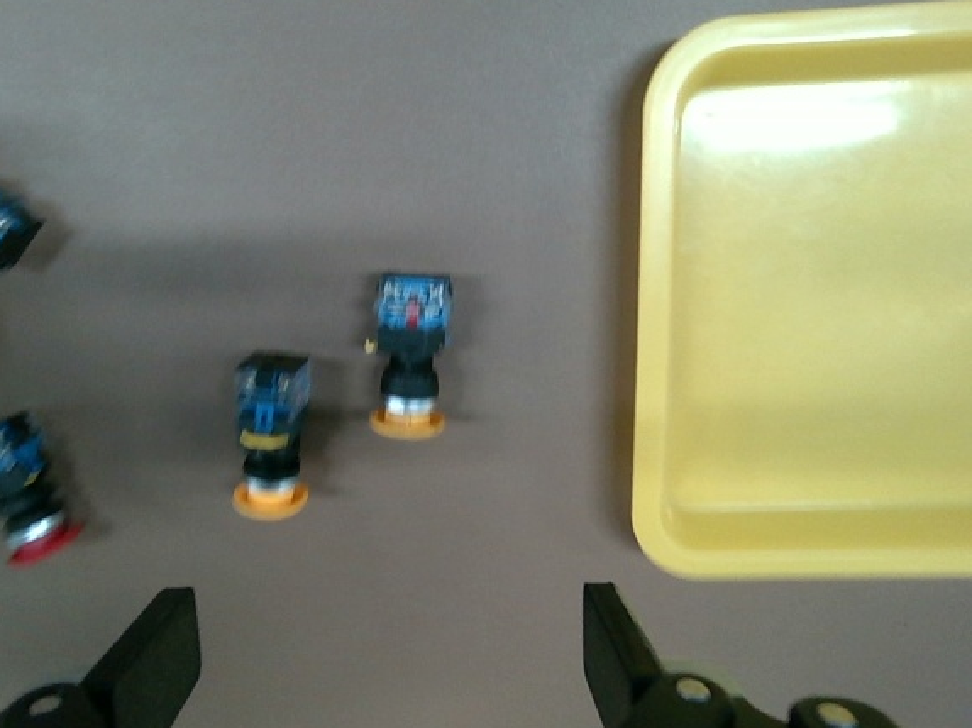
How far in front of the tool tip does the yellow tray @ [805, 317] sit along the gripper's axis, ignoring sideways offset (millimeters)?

~168 millimeters

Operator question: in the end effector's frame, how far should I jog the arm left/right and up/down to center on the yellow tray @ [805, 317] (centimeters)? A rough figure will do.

20 centimeters to the right / 6 centimeters up

